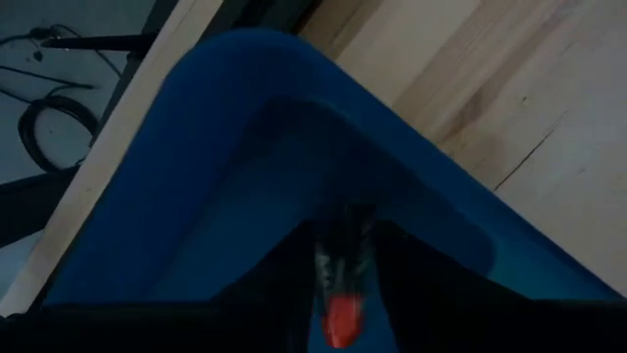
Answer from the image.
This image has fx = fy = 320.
Input: Find the distance between the surface at (184, 51) and the camera.
Output: around 12 cm
Input: What depth does the camera see the surface at (301, 96) at?
Output: around 12 cm
Input: How far back from the lens is the red-tipped battery at (339, 284)?
Output: around 11 cm
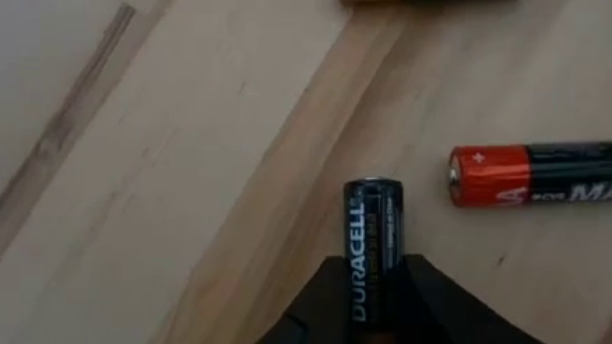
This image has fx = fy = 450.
Input: Find the distance between the surface at (552, 213) and the camera.
Output: around 11 cm
Input: What depth does the camera see the black-and-copper Duracell battery at (373, 230) at?
Output: around 10 cm
Input: How far back from the lens is the surface at (602, 304)?
Output: around 10 cm
